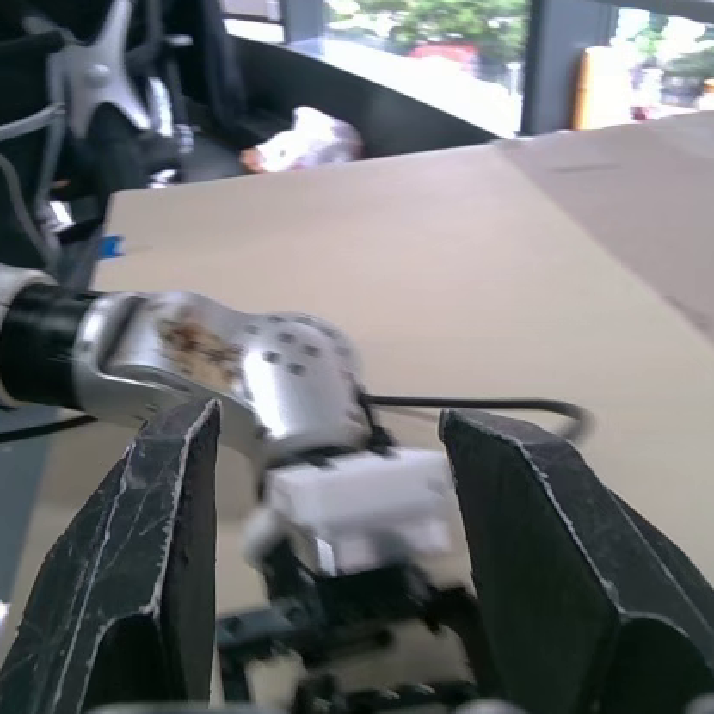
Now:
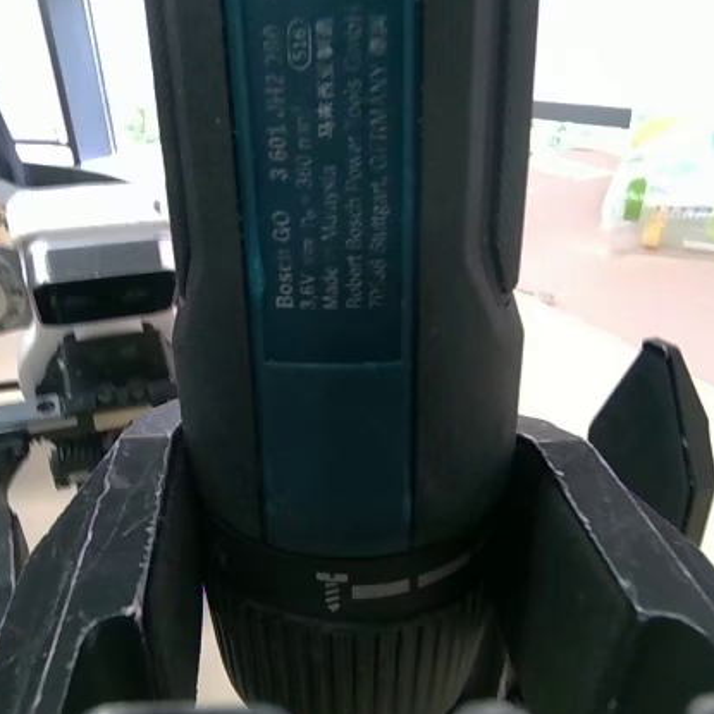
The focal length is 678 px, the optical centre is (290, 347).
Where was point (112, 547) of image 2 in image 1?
on the gripper
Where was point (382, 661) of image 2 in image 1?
moved
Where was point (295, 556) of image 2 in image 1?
moved
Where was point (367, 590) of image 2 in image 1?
moved
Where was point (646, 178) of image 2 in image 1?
out of view
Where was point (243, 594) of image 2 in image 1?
on the gripper
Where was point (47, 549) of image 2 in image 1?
on the gripper
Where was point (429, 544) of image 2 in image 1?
moved
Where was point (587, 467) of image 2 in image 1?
on the gripper
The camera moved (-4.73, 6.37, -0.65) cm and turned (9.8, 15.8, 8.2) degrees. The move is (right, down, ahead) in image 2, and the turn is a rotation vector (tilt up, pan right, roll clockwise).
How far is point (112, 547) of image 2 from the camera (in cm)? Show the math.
In image 1: it moves with the camera, so can't triangulate
Depth ≈ 6.1 cm
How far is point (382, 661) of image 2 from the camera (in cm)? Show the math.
In image 1: it moved, so can't triangulate
Depth ≈ 7.5 cm
